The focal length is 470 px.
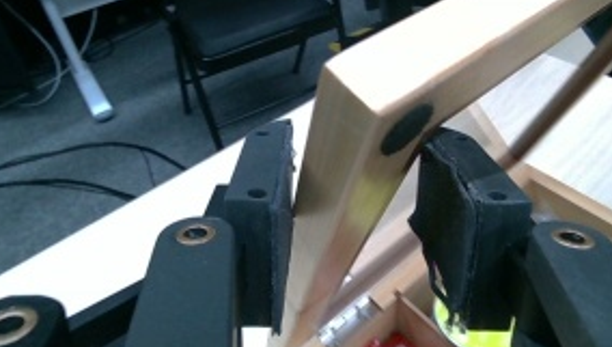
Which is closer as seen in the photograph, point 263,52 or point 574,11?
point 574,11

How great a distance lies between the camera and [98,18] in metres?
2.10

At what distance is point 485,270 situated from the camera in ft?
0.26

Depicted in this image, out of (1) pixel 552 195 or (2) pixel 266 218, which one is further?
(1) pixel 552 195

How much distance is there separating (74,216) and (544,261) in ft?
4.79

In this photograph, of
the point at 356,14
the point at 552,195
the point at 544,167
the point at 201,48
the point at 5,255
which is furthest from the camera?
the point at 356,14

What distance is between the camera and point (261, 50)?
118.0 centimetres

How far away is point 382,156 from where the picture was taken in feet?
0.27

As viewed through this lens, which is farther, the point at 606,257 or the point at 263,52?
the point at 263,52

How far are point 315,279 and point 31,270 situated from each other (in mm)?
383

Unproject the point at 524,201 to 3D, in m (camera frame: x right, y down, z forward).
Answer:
(0.035, 0.004, 0.074)

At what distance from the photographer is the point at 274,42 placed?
3.875 ft

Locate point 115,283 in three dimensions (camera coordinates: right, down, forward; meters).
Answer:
(-0.158, 0.091, 0.400)

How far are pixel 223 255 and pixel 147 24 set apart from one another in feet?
7.81

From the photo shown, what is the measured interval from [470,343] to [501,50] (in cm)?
21.0

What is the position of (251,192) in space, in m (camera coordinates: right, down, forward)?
(-0.009, 0.003, 0.081)

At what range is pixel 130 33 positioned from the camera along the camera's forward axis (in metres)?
2.16

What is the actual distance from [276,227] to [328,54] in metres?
1.83

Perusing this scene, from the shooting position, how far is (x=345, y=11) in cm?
203.9

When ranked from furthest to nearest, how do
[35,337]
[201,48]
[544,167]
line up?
1. [201,48]
2. [544,167]
3. [35,337]

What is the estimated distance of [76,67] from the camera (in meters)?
1.83

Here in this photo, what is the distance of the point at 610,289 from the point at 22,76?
1.86m

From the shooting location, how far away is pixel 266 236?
79 millimetres
